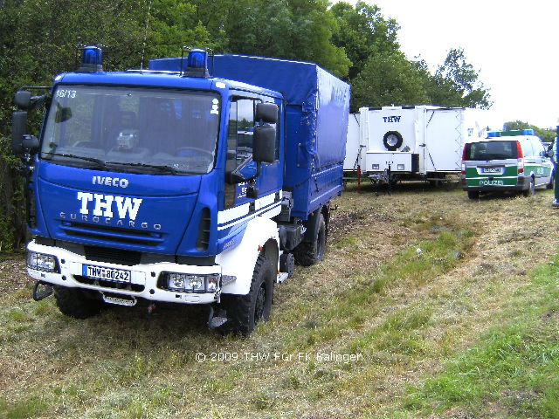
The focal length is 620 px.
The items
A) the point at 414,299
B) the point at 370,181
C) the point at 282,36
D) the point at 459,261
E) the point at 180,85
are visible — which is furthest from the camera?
the point at 282,36

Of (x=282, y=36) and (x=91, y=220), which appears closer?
(x=91, y=220)

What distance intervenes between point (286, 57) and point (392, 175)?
10041mm

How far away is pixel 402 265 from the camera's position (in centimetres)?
973

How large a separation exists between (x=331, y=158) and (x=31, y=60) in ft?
17.2

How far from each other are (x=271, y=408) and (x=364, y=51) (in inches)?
1565

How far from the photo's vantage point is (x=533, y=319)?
18.4ft

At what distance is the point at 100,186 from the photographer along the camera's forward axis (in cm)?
542

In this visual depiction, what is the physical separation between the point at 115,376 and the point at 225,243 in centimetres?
151

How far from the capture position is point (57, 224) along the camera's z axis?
5625mm

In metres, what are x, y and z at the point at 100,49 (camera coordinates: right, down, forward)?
(-1.88, -1.68, 6.48)

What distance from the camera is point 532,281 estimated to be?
727 centimetres

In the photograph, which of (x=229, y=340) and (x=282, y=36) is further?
(x=282, y=36)

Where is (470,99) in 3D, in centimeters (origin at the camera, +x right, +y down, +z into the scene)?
(1510, -868, 4906)

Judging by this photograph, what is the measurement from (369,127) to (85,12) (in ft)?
38.1

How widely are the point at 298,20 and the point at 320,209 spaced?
1982 centimetres

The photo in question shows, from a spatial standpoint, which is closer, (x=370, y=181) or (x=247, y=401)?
(x=247, y=401)

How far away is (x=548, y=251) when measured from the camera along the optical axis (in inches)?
353

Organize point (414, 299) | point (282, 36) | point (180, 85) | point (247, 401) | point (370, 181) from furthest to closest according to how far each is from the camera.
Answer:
point (282, 36) → point (370, 181) → point (414, 299) → point (180, 85) → point (247, 401)

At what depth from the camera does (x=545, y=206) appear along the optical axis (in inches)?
566

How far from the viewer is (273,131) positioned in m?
5.83

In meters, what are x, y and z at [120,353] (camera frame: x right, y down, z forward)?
(-1.53, 1.39, 5.97)
